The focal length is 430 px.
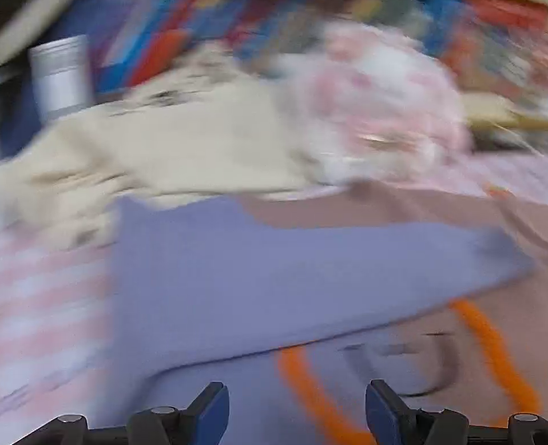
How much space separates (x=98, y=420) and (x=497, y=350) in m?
0.235

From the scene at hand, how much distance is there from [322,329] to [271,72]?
30.9 cm

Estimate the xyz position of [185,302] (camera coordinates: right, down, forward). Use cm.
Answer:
(-5.8, 5.1, 27.1)

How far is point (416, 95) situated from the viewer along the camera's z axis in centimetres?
39.5

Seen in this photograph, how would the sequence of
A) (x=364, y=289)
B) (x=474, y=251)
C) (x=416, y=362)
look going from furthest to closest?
(x=474, y=251) → (x=364, y=289) → (x=416, y=362)

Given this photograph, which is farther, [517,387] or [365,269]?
[365,269]

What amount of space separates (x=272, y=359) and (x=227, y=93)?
0.964 feet

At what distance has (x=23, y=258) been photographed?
1.162 feet

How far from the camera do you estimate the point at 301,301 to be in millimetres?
270

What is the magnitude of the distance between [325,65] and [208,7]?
164mm

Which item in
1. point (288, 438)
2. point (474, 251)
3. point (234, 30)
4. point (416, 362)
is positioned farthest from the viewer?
point (234, 30)

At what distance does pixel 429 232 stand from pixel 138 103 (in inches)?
12.54

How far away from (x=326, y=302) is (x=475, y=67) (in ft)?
1.528

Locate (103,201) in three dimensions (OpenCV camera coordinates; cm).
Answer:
(-15.9, -2.3, 37.8)

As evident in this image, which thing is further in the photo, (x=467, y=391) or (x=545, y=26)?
(x=545, y=26)

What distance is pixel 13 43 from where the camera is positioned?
36.0cm

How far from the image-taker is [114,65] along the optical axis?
44.1cm

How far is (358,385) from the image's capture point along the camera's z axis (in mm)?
212

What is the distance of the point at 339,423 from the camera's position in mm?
193

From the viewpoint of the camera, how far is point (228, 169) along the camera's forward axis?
0.406 metres

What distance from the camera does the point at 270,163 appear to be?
0.412 metres

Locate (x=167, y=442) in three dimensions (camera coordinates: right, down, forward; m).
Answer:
(-0.023, 0.045, 0.078)

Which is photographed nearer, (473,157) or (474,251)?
(474,251)
